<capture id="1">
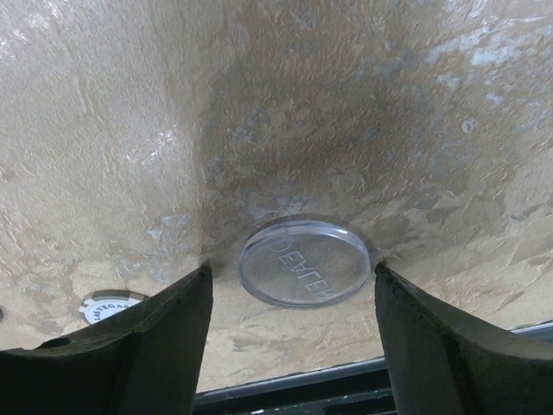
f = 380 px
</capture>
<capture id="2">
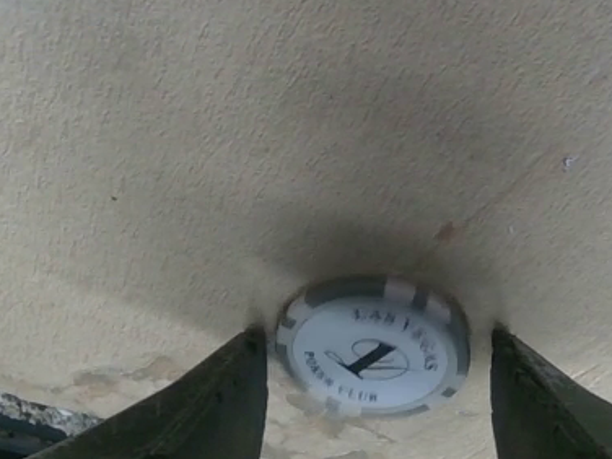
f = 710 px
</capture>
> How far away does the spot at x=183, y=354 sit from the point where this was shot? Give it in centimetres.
Approximately 15.8 cm.
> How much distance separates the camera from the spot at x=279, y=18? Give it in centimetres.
Approximately 10.2 cm.
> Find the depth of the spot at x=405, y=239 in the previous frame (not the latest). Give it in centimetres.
About 13.3 cm.
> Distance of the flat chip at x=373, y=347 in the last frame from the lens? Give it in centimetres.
Depth: 14.3 cm.
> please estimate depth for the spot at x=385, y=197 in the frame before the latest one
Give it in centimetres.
It's 11.9 cm away.
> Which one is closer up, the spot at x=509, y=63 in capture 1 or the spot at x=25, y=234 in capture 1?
The spot at x=509, y=63 in capture 1 is nearer the lens.
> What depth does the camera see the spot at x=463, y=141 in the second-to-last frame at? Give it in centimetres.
Around 10.3 cm.
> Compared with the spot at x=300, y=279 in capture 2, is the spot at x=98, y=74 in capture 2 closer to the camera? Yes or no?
yes
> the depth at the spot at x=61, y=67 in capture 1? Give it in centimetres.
9.4 cm or so.
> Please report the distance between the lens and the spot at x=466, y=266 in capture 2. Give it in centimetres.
Around 13.2 cm.
